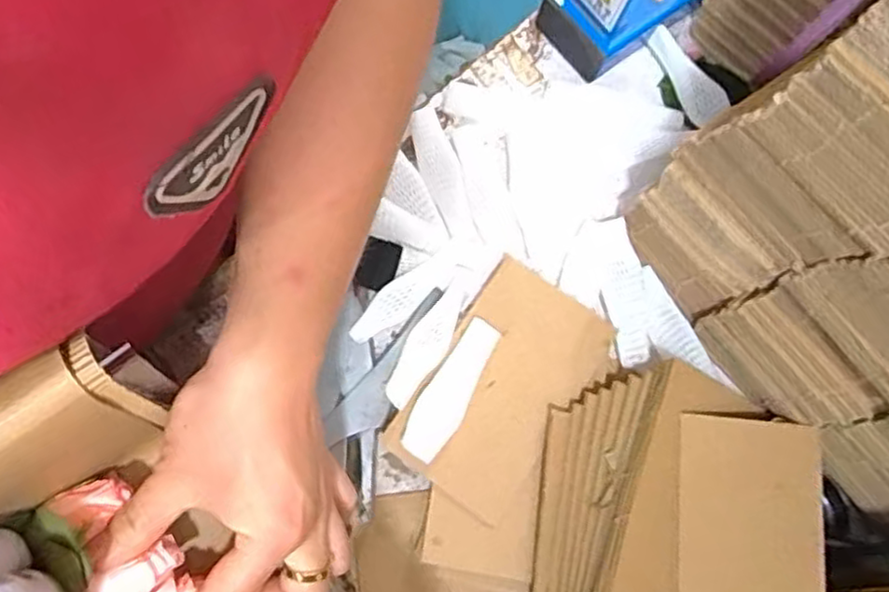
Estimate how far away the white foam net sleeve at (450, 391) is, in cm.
39.2
